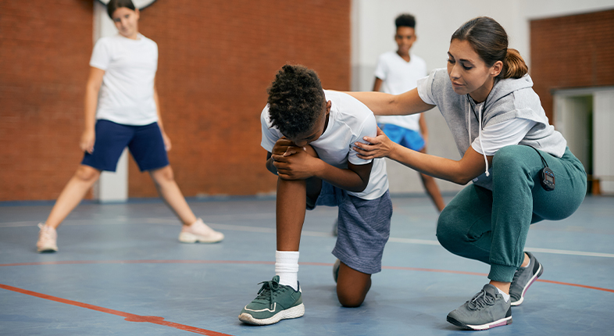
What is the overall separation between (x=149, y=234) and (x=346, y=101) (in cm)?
273

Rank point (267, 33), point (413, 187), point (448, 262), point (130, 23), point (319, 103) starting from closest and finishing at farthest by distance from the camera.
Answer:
point (319, 103) → point (448, 262) → point (130, 23) → point (267, 33) → point (413, 187)

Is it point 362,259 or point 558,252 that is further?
point 558,252

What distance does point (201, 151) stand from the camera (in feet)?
27.5

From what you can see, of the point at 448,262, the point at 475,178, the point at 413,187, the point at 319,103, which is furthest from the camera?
the point at 413,187

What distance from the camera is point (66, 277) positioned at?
8.45ft

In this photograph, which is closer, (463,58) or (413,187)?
(463,58)

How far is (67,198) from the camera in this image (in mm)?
3449

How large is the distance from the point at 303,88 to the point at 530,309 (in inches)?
43.7

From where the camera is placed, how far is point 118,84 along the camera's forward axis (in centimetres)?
362

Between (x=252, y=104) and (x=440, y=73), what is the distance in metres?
6.92

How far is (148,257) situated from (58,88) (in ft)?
15.5

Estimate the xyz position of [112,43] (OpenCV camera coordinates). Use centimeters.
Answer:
(-120, -77, 362)

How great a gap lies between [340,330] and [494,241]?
1.80ft

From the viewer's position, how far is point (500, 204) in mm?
1800

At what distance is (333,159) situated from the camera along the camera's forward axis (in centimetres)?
205

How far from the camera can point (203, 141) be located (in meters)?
8.38

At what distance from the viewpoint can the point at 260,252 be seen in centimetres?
338

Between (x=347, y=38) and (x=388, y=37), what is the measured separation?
822 millimetres

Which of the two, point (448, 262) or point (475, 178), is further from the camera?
point (448, 262)

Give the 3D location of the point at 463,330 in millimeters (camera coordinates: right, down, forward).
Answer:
(475, 491, 1778)

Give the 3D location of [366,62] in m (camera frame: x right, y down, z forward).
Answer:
(1.03, -1.81, 10.12)

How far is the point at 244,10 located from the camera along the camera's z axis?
28.4ft
